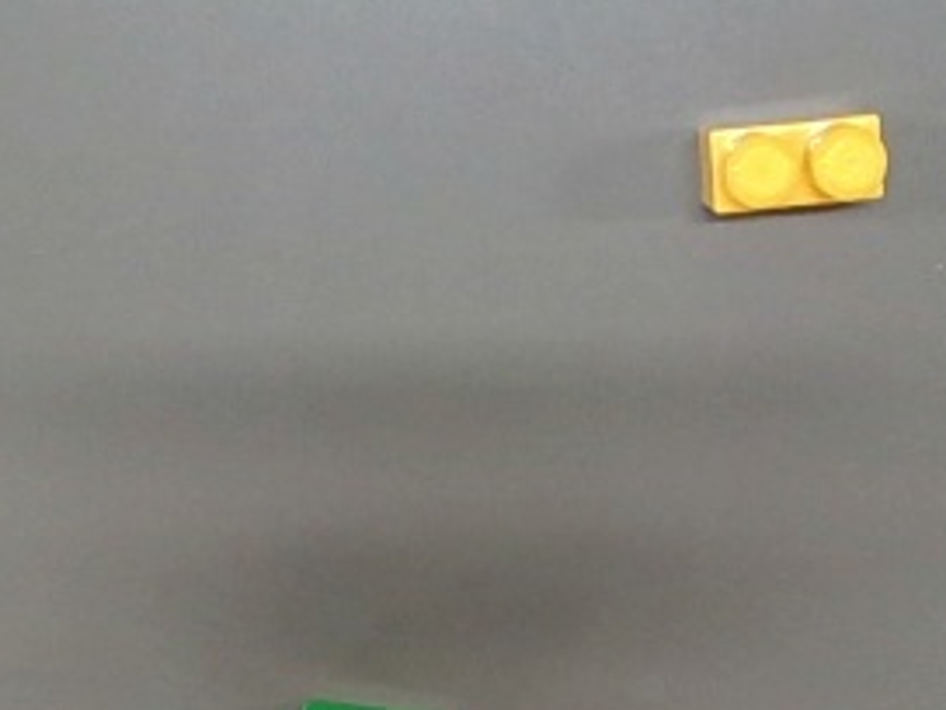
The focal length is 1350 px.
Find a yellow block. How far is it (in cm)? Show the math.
Location: (770, 165)
Edge pixels: (705, 172), (885, 158)
Size in pixels = √((885 - 705)² + (172 - 158)²) = 181 px
Actual size ≈ 6.3 cm
Distance from the camera = focal length · actual size / size in pixels = 1350 · 6.3 / 181 = 47.0 cm
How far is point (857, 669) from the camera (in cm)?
56.7
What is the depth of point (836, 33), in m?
0.519
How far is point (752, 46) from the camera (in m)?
0.521
